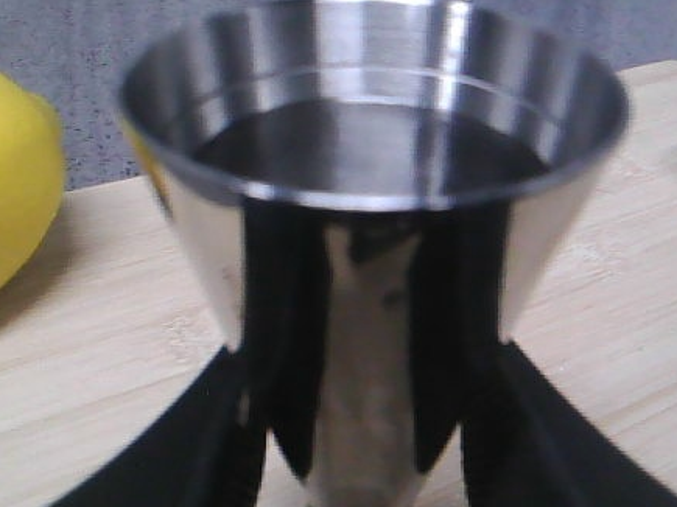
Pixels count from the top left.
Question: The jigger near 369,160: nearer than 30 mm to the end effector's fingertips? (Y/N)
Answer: N

